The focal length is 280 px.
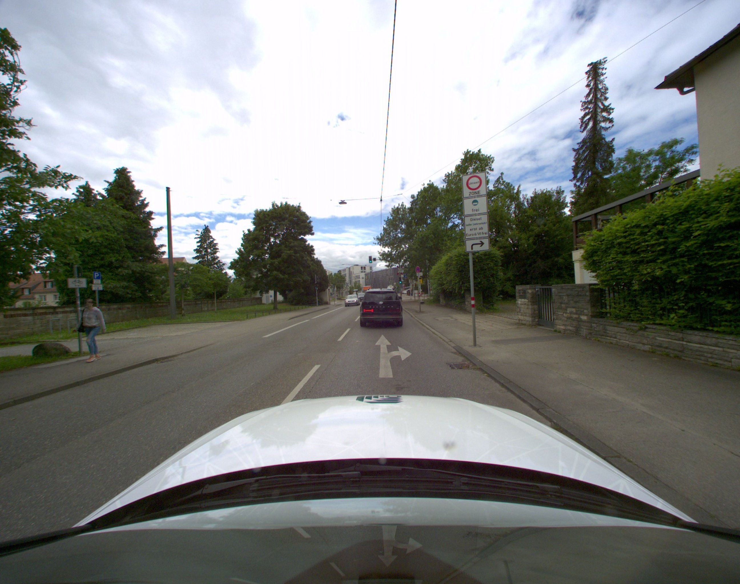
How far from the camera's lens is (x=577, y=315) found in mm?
7411

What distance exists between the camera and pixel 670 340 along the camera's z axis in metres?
5.10

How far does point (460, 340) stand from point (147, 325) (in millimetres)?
19834

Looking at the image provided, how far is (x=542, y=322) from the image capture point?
369 inches

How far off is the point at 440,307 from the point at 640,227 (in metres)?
15.5

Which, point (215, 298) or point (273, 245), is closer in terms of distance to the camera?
point (273, 245)

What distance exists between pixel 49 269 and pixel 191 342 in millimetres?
5301

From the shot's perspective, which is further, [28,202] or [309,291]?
[309,291]

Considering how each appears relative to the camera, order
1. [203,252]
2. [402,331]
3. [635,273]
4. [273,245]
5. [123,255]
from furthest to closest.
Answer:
[203,252], [273,245], [123,255], [402,331], [635,273]

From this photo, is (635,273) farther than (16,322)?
No

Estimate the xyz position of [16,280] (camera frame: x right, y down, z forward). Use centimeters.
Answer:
(-913, -26, 705)

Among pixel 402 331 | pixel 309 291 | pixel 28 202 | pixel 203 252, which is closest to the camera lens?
pixel 28 202

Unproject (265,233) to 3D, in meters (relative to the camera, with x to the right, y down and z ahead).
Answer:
(-12.52, -6.47, 31.63)

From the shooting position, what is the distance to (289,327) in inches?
547

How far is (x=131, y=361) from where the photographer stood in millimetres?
7653

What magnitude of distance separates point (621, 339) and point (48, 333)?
78.2ft

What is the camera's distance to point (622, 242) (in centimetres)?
569

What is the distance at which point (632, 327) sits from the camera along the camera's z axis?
5.84m

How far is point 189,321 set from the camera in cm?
1900

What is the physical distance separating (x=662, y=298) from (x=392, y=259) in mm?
29501

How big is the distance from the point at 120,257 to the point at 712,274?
27437 millimetres

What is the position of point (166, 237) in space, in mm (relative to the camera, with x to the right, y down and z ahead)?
(-14652, -3646, 19404)

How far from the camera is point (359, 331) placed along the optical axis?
1086cm
